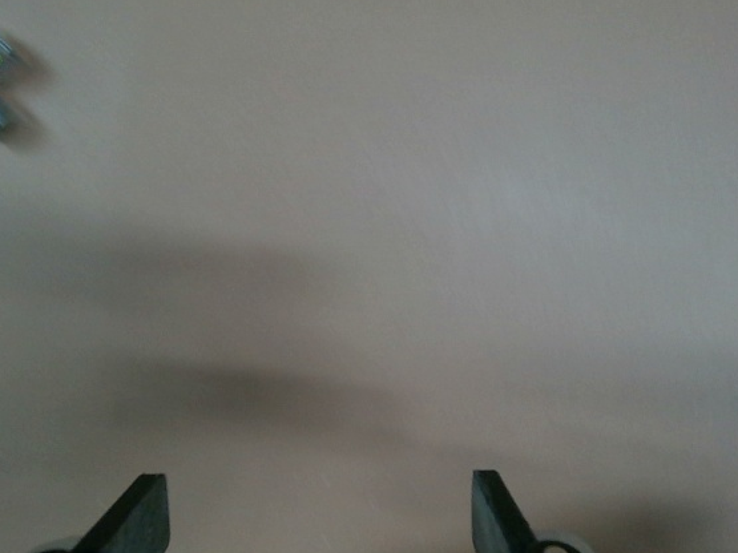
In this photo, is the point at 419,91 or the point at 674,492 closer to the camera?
the point at 419,91

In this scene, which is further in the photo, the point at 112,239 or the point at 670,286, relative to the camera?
the point at 670,286

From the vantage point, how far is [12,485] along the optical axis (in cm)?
26.3

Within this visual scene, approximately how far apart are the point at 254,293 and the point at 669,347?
0.748ft

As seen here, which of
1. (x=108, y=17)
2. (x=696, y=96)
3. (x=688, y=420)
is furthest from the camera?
(x=688, y=420)

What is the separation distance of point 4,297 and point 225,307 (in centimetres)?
11.0

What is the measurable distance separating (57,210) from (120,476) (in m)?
0.142

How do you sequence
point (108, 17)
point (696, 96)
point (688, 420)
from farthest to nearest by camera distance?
point (688, 420), point (696, 96), point (108, 17)

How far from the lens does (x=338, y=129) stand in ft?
0.842

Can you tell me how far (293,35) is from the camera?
0.249m

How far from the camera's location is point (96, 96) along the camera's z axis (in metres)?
0.244

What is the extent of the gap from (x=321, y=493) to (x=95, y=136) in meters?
0.218

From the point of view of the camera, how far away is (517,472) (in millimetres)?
288

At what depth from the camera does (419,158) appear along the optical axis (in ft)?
0.860

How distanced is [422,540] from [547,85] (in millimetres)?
254

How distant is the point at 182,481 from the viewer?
0.271 m

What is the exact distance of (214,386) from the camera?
0.874 ft

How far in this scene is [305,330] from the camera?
0.876 ft

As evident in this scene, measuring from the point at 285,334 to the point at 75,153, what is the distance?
13.5cm

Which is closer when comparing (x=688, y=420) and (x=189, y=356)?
(x=189, y=356)

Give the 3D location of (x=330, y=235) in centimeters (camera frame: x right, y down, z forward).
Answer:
(-2.0, -2.1, 26.2)

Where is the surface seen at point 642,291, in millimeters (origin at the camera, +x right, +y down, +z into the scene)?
(148, 8, 281)

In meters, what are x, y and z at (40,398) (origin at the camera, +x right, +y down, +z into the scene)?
(-0.170, 0.063, 0.259)
